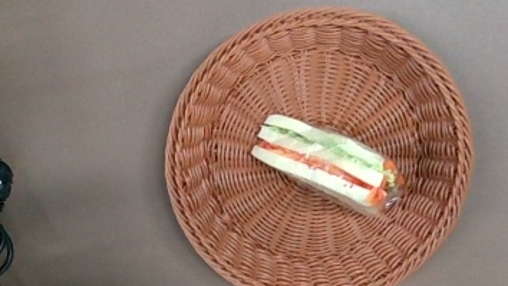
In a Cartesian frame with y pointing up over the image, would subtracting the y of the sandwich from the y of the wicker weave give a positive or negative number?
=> positive
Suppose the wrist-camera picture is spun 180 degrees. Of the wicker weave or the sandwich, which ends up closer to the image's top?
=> the sandwich
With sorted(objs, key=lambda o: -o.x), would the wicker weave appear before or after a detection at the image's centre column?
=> before
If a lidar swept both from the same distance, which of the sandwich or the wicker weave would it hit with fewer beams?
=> the sandwich
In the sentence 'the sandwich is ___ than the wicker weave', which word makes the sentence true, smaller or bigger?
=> smaller
